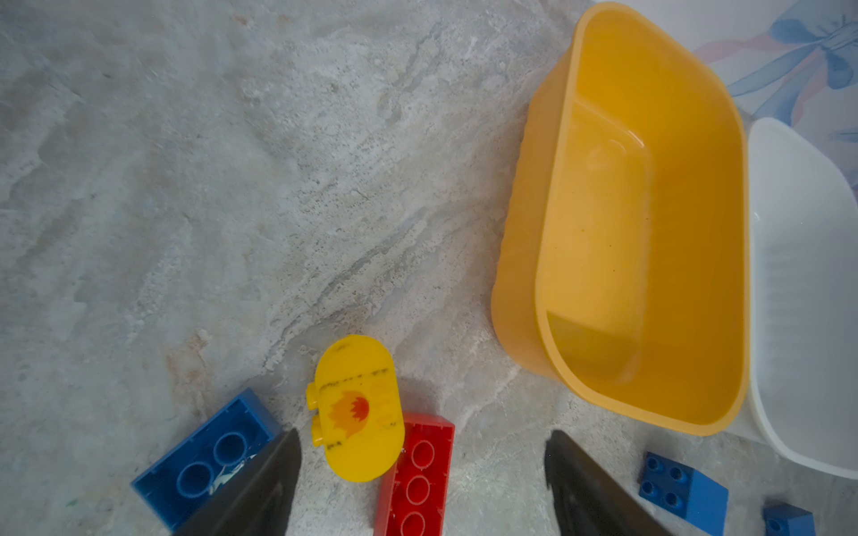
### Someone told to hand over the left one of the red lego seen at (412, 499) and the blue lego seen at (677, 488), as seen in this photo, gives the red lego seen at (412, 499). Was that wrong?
no

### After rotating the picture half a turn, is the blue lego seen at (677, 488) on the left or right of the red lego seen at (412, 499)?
left

